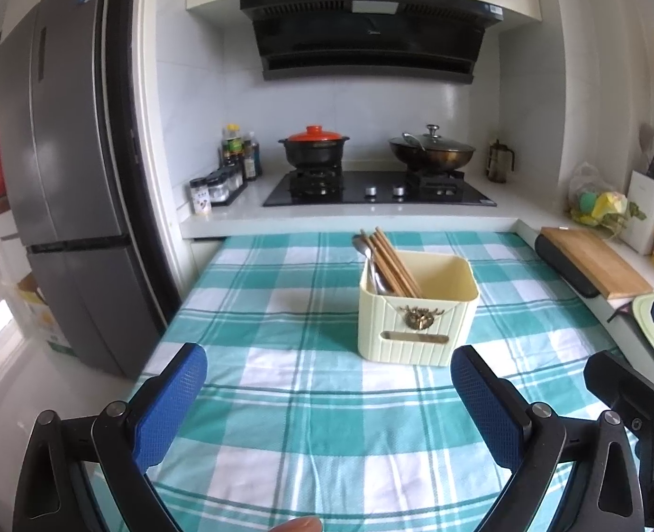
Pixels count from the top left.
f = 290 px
**Note to self: check how much farther pixel (161,308) is from the camera than pixel (309,397). Answer in centimetres. Leave out the unit.**
51.8

**What's the as-the-crow-flies distance from pixel (257,220) to pixel (485,448) (centimetres)? Leave out the unit.**
73.8

**How far is pixel (485,448) from where the picture was taken (centimetres)? Leave out the unit.**
27.3

**depth check: pixel (96,110) vs pixel (383,477), which is farther**
pixel (96,110)

**Tell me how far it is between pixel (267,41) and pixel (309,397). Answer in centimetres. Leave out the unit.**
114.8

**is the camera less than 180 cm away from pixel (257,220)
Reply YES or NO.**
YES

**Give me the range from the camera to pixel (267,41). Answer in centimetres. Leave out the unit.**
84.9

